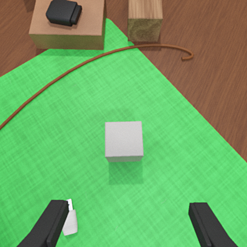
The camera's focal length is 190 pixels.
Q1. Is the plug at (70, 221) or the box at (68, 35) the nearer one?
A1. the plug

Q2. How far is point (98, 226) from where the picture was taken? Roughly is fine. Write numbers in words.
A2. twenty-one centimetres

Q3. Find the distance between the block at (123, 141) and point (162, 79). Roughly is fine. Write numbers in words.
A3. twelve centimetres

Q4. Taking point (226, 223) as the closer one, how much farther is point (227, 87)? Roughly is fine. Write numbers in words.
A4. five centimetres

